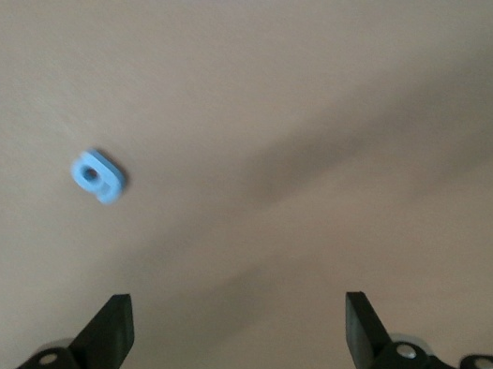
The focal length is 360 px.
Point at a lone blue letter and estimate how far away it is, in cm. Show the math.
Location: (99, 174)
Edge pixels: (77, 159), (120, 194)
Apparent span = sqrt((120 - 77)^2 + (194 - 159)^2) = 55 px
Actual span: about 3.6 cm
Depth = focal length * actual span / apparent span = 360 * 3.6 / 55 = 23.6 cm
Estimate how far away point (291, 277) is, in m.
0.269
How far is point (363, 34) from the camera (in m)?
0.212
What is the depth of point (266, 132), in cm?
23.2
